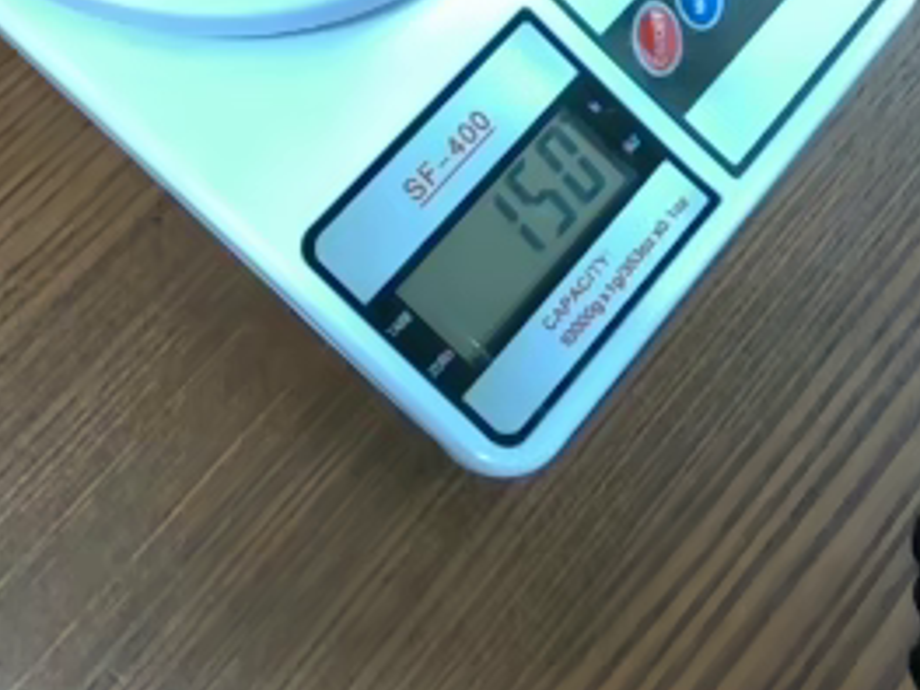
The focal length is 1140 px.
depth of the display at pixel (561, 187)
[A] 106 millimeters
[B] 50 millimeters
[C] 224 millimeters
C

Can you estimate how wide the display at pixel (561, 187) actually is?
20 millimeters

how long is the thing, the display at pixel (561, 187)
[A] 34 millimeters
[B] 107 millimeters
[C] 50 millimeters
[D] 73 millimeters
C

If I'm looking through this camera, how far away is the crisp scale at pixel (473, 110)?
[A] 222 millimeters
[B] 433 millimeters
A

